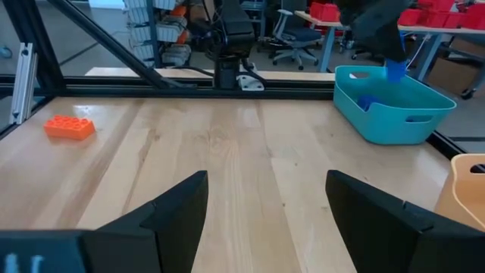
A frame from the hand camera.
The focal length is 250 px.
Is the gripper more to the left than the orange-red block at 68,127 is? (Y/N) N
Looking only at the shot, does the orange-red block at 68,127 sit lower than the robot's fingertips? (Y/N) N
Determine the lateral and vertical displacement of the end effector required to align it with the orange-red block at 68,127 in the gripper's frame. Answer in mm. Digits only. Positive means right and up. [-283, -63]
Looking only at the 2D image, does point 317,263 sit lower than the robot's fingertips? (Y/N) Y
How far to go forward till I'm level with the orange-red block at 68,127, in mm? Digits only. 261
